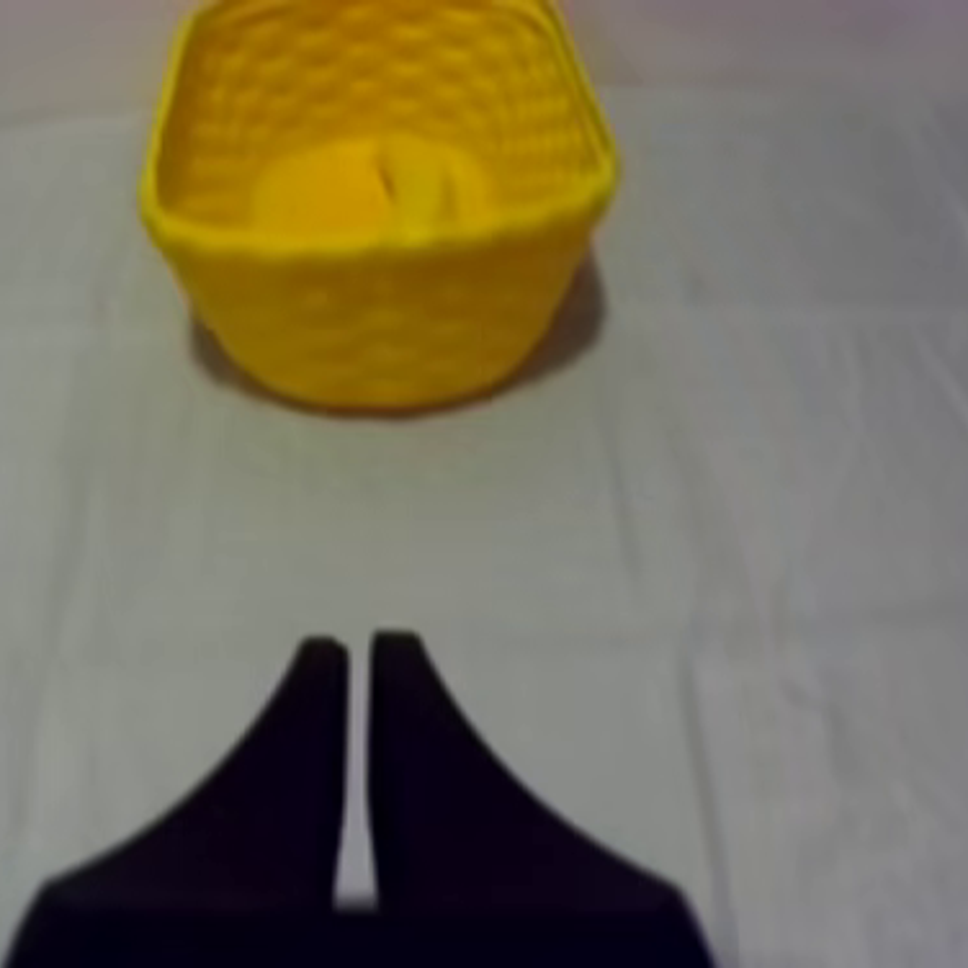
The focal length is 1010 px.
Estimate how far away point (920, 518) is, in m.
0.384
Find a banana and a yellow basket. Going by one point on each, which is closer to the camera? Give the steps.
Banana: at (428, 196), depth ≈ 49.8 cm
Yellow basket: at (379, 335), depth ≈ 36.9 cm
Comparison: 36.9 < 49.8
Answer: yellow basket
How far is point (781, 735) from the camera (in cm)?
33.3
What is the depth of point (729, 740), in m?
0.333
